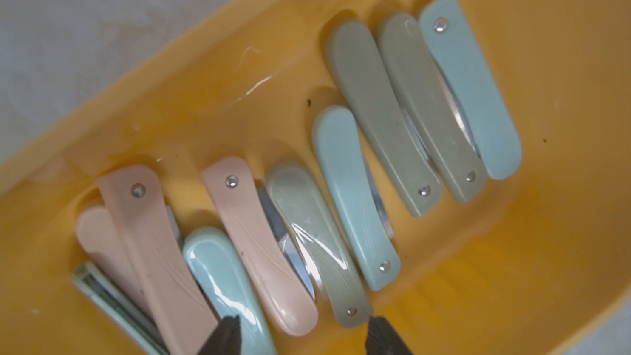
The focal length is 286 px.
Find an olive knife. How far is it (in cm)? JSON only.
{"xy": [323, 246], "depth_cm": 14.0}
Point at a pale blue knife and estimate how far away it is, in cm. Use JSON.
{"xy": [231, 299], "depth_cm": 13.5}
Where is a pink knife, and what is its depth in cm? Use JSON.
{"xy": [266, 259], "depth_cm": 13.7}
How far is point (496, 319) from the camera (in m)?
0.14
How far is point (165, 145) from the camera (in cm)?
12.7
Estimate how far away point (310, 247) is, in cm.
14.1
